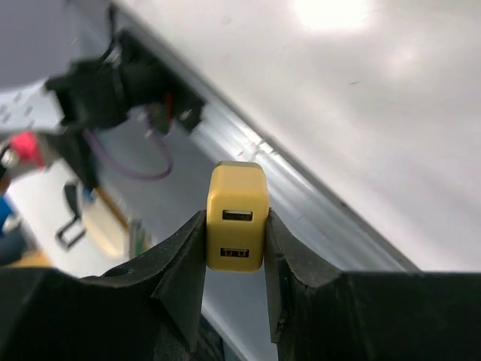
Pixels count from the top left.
The length of the yellow plug @ [237, 199] is about 5 centimetres.
Seen from the camera, the pink plug @ [24, 143] lies at a depth of 118 centimetres.
